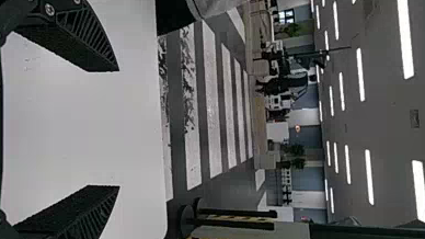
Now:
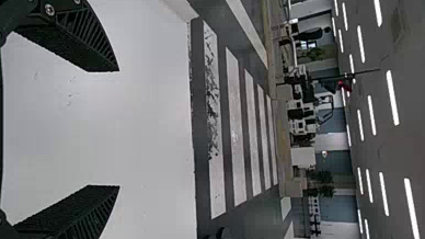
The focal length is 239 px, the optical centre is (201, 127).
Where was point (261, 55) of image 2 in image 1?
[238, 28]
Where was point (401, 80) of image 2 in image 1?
[369, 58]
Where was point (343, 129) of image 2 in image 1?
[315, 105]
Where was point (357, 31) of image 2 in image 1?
[333, 7]
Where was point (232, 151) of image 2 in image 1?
[208, 126]
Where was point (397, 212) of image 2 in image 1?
[357, 180]
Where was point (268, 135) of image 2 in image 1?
[245, 110]
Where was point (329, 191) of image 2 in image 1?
[300, 163]
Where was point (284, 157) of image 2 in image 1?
[259, 131]
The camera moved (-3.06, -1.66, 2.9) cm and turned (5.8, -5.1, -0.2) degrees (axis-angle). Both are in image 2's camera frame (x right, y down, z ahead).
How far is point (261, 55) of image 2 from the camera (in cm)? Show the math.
Match in image 1: (238, 28)
Lens distortion: small
Without the rotation = (238, 28) rotated by (-5.8, 5.1, 0.2) degrees = (259, 54)
Shift in x = 259 - 261 = -2 px, too small to triangulate
Estimated depth ~ 595.8 cm
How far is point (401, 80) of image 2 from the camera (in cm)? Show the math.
Match in image 1: (369, 58)
Lens distortion: small
Without the rotation = (369, 58) rotated by (-5.8, 5.1, 0.2) degrees = (398, 80)
Shift in x = 398 - 401 = -3 px, too small to triangulate
Estimated depth ~ 478.5 cm
